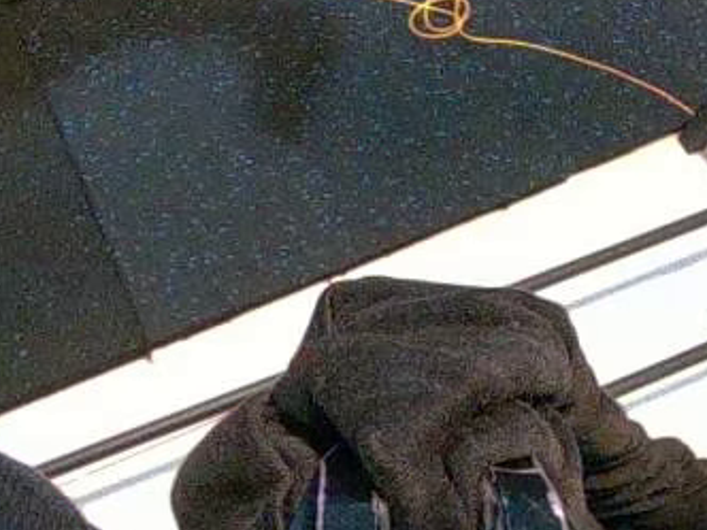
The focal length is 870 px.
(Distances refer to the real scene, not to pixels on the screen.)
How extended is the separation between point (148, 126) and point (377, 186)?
247mm

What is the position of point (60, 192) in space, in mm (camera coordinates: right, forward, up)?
(-292, 870, 71)

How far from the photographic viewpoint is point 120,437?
695 mm

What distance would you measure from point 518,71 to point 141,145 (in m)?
0.406

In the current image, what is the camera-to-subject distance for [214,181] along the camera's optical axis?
0.875 meters

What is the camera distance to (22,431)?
2.493 ft

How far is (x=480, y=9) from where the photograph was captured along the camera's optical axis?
38.65 inches

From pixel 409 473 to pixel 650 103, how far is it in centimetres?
91.4

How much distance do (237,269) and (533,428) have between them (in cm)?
73.8

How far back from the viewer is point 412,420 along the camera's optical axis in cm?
9.6

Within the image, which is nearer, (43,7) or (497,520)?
(497,520)

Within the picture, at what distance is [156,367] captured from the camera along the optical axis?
788 mm

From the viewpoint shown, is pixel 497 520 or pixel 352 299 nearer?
pixel 497 520

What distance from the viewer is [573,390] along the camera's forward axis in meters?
0.121

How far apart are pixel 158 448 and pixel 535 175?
0.456 metres

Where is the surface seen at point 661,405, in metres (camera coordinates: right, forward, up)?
(0.282, 0.776, -0.129)

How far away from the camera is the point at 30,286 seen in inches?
32.40

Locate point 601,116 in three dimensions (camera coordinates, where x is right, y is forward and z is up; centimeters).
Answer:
(26.1, 91.9, 15.5)

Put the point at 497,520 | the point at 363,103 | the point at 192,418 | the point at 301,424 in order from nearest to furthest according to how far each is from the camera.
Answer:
1. the point at 497,520
2. the point at 301,424
3. the point at 192,418
4. the point at 363,103

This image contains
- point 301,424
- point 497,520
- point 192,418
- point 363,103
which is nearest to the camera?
point 497,520

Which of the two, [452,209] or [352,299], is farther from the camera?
[452,209]

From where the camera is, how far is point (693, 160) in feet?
2.974

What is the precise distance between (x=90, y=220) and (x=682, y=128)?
0.616m
